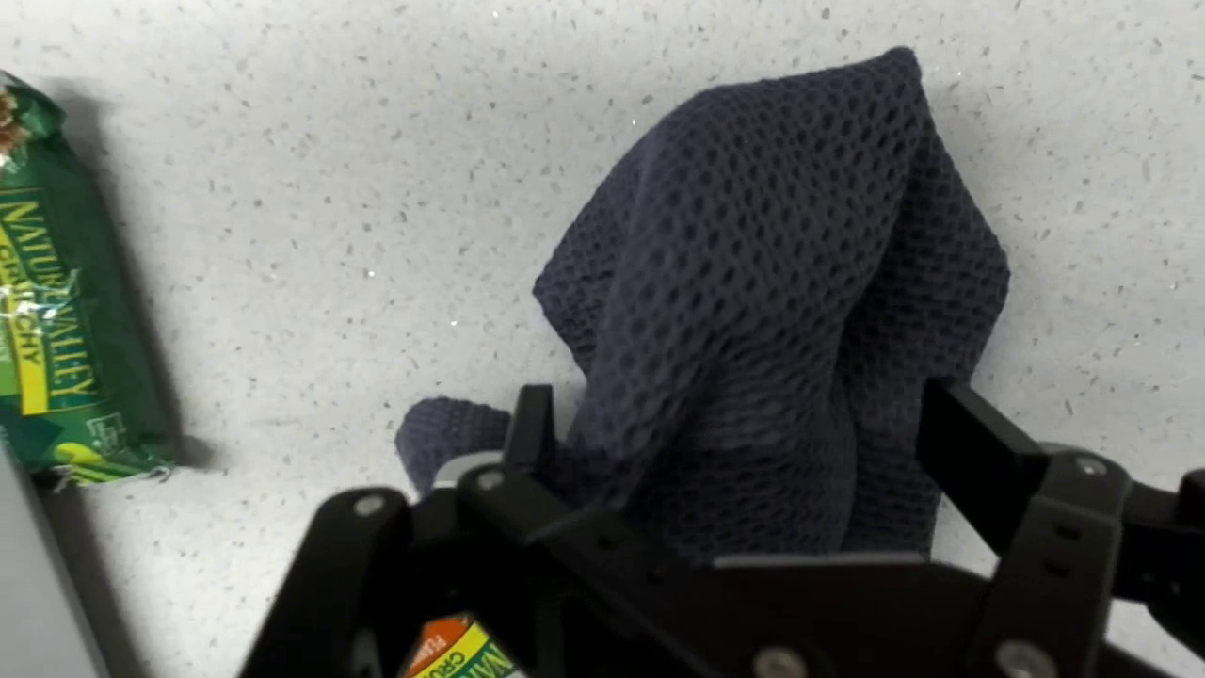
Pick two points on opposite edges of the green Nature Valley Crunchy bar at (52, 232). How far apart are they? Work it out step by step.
True span ~ 12.5 cm
Endpoints: (24, 81), (101, 483)
Span in pixels = sqrt((101 - 24)**2 + (483 - 81)**2) = 409 px
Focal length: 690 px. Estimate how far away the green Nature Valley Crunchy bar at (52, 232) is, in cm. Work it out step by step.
Distance = focal length * true span / span in pixels = 690 * 12.5 / 409 = 21.1 cm
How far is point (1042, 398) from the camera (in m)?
0.24
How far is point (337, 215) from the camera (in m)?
0.22
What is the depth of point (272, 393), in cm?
23.6
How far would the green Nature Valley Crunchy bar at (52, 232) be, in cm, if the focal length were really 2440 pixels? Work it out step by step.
Distance = focal length * true span / span in pixels = 2440 * 12.5 / 409 = 74.6 cm
